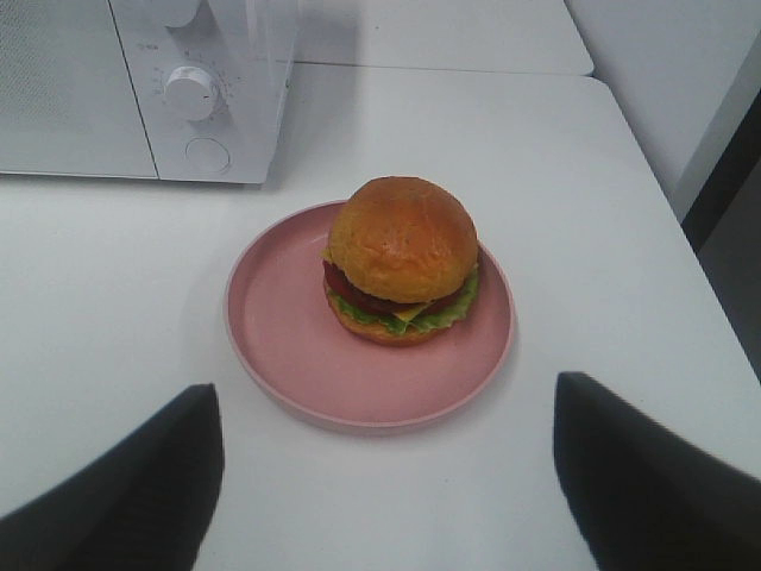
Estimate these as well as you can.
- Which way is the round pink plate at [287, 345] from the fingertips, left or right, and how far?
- 0.061 m to the left, roughly.
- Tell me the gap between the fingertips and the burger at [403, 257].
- 0.251 m, roughly.
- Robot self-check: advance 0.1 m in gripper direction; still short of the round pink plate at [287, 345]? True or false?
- true
